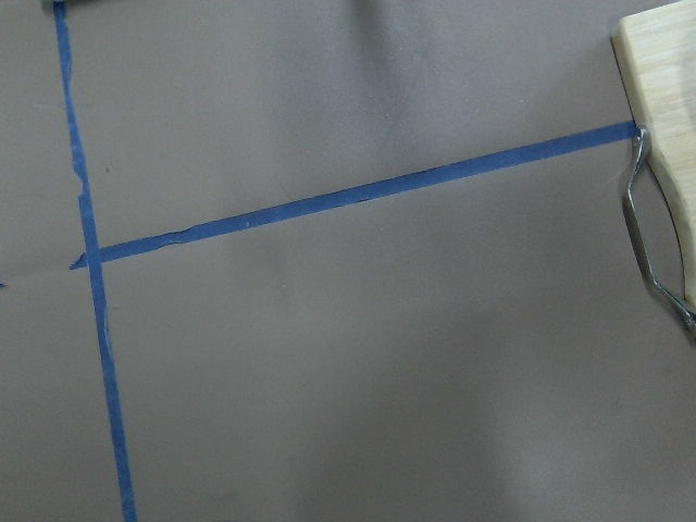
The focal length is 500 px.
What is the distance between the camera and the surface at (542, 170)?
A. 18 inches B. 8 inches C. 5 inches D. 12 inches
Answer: D. 12 inches
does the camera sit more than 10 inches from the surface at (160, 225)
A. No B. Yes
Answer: B. Yes
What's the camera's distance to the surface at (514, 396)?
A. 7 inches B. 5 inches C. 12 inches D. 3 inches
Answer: C. 12 inches
